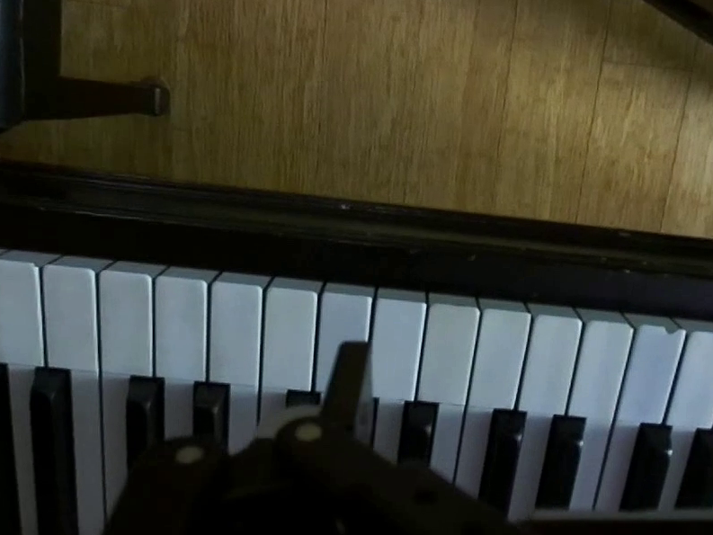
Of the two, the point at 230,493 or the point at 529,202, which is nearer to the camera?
the point at 230,493

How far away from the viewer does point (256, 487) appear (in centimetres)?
11.1

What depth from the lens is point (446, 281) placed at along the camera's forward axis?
0.302 metres

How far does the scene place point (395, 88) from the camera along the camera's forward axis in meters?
0.982

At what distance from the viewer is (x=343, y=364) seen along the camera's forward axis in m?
0.143

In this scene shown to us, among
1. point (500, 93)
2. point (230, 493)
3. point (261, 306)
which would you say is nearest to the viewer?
point (230, 493)

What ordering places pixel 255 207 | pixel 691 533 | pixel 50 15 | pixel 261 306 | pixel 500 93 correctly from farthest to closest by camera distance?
pixel 500 93 > pixel 50 15 > pixel 255 207 > pixel 261 306 > pixel 691 533

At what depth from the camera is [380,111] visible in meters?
0.992

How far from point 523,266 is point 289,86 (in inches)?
30.01

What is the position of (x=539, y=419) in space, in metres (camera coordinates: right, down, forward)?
(0.085, 0.070, 0.297)

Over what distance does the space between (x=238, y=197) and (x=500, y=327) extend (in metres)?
0.149

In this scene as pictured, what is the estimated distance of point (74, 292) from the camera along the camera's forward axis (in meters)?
0.296

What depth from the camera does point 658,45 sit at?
941 mm

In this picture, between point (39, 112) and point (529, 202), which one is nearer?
point (39, 112)

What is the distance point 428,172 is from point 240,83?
0.998ft

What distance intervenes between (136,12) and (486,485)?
0.902m

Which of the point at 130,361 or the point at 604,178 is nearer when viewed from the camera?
the point at 130,361

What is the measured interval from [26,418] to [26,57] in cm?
41.3

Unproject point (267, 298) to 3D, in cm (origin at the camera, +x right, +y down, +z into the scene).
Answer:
(-3.8, 1.3, 29.0)

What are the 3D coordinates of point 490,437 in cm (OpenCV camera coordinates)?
(6.2, 7.9, 30.0)

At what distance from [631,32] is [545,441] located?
2.719 ft

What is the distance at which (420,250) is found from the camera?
0.301 m

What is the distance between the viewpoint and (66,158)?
3.417ft
